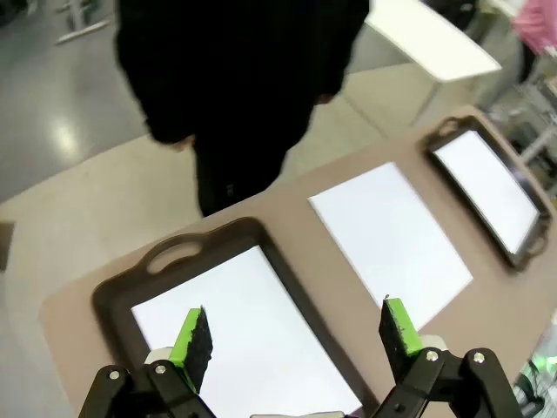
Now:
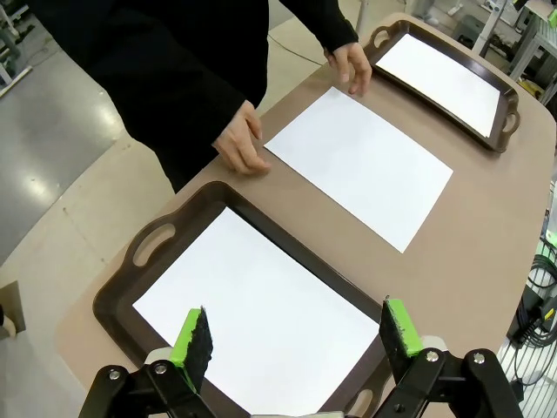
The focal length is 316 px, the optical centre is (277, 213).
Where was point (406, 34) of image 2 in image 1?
[471, 130]
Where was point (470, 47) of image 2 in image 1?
[518, 153]
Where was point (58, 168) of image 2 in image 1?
[94, 132]
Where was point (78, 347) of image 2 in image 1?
[63, 324]
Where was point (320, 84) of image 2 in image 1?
[379, 156]
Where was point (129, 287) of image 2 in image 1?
[134, 288]
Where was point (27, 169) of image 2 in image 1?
[64, 121]
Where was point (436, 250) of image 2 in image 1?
hidden
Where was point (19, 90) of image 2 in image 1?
[86, 41]
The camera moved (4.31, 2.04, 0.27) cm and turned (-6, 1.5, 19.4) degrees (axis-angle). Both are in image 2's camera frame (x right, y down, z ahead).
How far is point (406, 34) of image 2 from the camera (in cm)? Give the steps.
In image 1: (471, 130)
Lens distortion: too large to triangulate
Depth by eye ≈ 70.3 cm
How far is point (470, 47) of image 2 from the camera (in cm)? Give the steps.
In image 1: (518, 153)
Lens distortion: too large to triangulate
Depth by eye ≈ 167.4 cm
